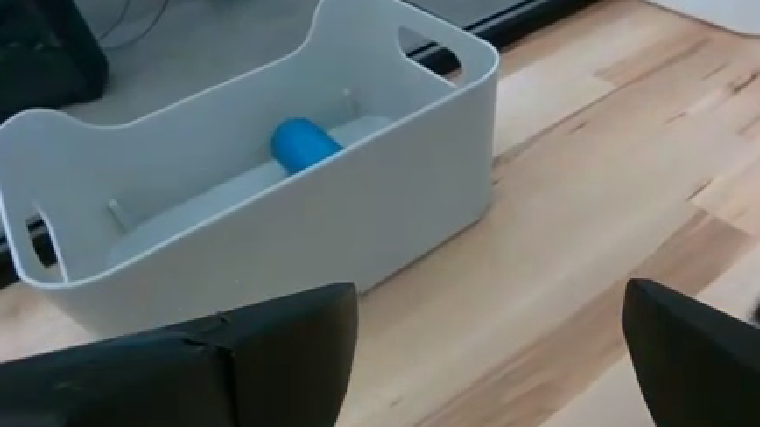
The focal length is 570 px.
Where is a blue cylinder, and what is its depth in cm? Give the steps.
Location: (303, 144)
Edge pixels: (273, 155), (323, 130)
Span in pixels = √((323 − 273)² + (155 − 130)²) = 56 px
Actual span ≈ 3.2 cm
Distance from the camera = focal length × actual span / span in pixels = 570 × 3.2 / 56 = 32.6 cm
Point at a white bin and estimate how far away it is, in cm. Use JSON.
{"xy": [195, 235], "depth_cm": 18.2}
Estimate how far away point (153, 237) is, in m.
0.302
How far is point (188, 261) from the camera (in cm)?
18.6
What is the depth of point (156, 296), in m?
0.186
